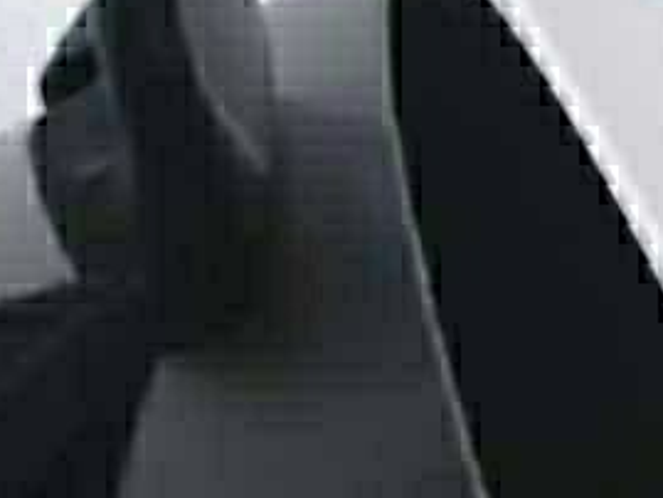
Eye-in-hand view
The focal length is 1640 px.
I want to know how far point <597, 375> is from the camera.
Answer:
About 43.8 cm.
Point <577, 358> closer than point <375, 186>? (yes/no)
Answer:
no
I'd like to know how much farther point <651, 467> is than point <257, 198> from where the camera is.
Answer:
23.0 cm, approximately.
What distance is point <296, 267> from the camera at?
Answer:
About 23.0 cm.
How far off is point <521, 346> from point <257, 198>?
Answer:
approx 22.1 cm
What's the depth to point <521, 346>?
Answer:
I'd say 42.8 cm.
